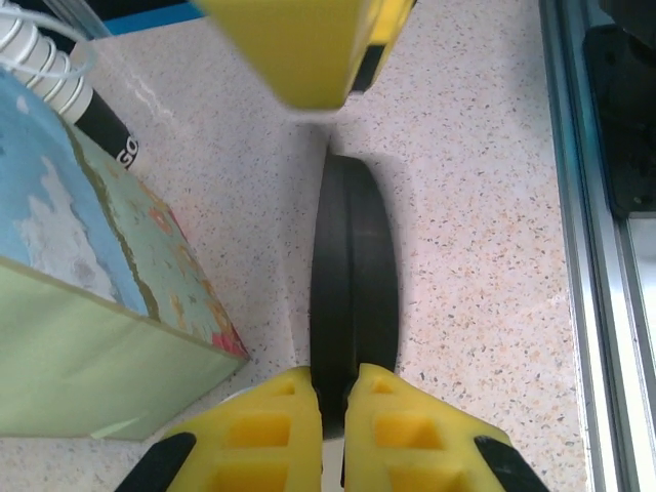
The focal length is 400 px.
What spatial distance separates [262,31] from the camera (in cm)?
7.5

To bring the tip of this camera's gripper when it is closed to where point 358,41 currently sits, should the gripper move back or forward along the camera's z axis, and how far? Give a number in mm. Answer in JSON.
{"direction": "back", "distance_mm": 18}

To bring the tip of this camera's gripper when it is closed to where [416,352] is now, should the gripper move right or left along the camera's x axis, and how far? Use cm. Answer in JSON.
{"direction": "right", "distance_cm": 6.3}

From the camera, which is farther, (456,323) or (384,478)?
(456,323)

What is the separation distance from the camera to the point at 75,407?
0.23 m

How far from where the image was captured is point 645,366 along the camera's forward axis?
24.6 cm

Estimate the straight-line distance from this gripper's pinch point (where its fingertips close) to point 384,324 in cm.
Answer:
2.0

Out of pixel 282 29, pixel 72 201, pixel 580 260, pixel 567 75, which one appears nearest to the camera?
pixel 282 29

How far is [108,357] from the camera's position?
0.22 m

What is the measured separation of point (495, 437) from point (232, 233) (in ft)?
1.15

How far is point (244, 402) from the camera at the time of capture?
73 mm

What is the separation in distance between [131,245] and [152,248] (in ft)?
0.09

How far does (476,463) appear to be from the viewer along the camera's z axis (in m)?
0.06

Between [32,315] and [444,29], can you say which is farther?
[444,29]

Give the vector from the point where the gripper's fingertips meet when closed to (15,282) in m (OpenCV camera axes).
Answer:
(-0.129, -0.019, 0.069)

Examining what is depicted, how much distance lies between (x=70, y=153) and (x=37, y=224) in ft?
0.37

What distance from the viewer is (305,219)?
1.220 feet

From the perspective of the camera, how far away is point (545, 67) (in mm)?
373

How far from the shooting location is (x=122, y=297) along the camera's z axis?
20.9cm

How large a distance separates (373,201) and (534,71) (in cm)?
36.3

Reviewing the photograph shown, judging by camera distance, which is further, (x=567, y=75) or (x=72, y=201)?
(x=567, y=75)

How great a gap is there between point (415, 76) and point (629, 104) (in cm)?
19.2

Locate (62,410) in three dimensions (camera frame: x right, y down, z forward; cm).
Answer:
(-15.5, 9.6, 22.9)

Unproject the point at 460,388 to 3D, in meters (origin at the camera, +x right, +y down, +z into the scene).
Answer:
(0.090, 0.098, 0.271)

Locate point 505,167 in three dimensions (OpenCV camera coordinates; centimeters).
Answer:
(15.1, -6.6, 33.6)

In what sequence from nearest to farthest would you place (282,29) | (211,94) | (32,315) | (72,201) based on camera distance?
(282,29)
(32,315)
(72,201)
(211,94)

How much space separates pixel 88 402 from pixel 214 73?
0.43 metres
